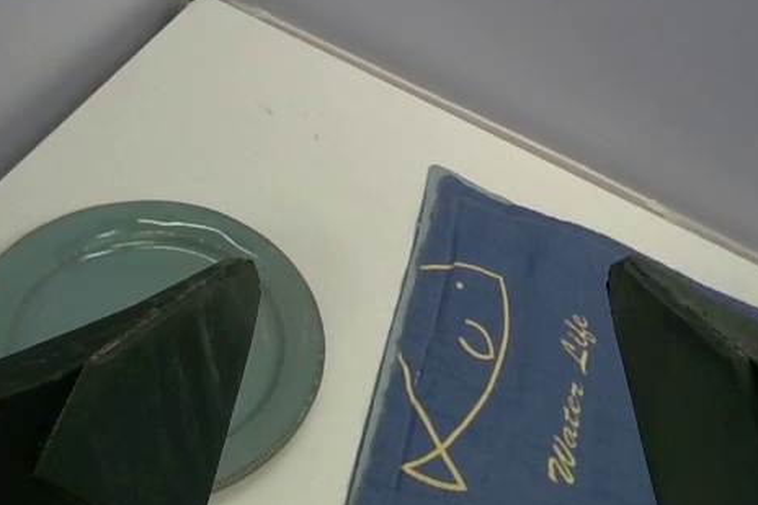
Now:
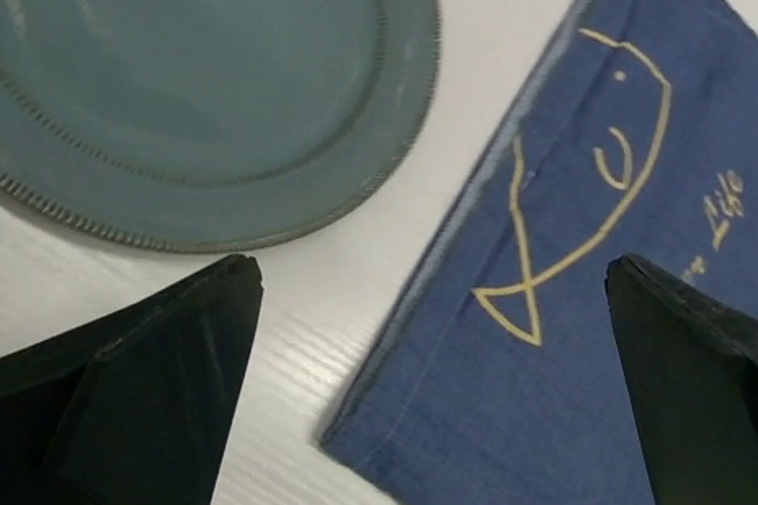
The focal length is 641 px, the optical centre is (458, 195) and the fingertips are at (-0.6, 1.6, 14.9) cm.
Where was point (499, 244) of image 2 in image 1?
[410, 428]
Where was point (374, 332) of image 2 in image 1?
out of view
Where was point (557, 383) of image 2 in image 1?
out of view
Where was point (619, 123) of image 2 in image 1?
[472, 315]
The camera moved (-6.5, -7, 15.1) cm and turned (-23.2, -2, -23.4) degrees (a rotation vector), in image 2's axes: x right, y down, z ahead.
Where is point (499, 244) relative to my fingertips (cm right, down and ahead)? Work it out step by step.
In image 1: (410, 428)
Lens distortion: small
Without the rotation = (410, 428) rotated by (23.2, 2, 23.4) degrees = (402, 134)
Disparity in y = 134 - 244 = -110 px
Pixels from centre = 134 - 195 = -61 px
Depth = (focal length · move down - pixels from centre · move ahead) / disparity = (641 · (-7) - (-61) · 15.1) / (-110) = (-4487 - (-921.1)) / (-110) = -3565.9 / (-110) = 32.4 cm
Right of the camera = (x - centre x) · depth / focal length = (499 - 458) · 32.4 / 641 = 2.1 cm
Down from the camera = (y - centre y) · depth / focal length = (244 - 195) · 32.4 / 641 = 2.5 cm
From the fingertips = (right, down, depth) - fingertips = (2.1, 2.5, 32.4) - (-0.6, 1.6, 14.9) = (2.7, 0.9, 17.5) cm
Between the fingers? no
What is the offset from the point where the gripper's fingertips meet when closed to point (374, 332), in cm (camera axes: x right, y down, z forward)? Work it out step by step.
In image 1: out of view, so can't triangulate
Estimated depth ≈ 29.4 cm
Right of the camera = (x - centre x) · depth / focal length = (374 - 458) · 29.4 / 641 = -3.9 cm
Down from the camera = (y - centre y) · depth / focal length = (332 - 195) · 29.4 / 641 = 6.3 cm
From the fingertips = (right, down, depth) - fingertips = (-3.9, 6.3, 29.4) - (-0.6, 1.6, 14.9) = (-3.3, 4.7, 14.5) cm
Between the fingers? no
